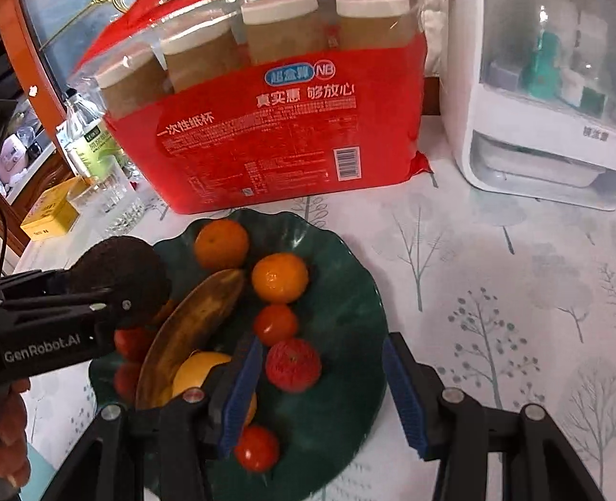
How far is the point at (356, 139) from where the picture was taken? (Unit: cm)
23.1
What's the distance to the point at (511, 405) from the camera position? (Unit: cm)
13.7
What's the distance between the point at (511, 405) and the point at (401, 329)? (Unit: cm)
9.8
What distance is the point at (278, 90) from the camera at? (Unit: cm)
19.1
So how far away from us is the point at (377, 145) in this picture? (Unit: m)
0.237
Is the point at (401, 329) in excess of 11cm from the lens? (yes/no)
Yes.
